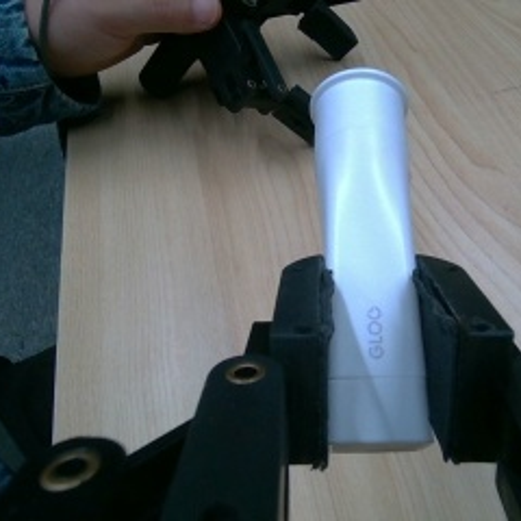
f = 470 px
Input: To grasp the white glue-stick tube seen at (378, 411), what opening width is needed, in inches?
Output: 0.6 in
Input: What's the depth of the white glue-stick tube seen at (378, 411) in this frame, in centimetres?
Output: 7.9 cm
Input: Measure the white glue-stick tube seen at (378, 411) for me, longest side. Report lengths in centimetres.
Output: 7.3 cm
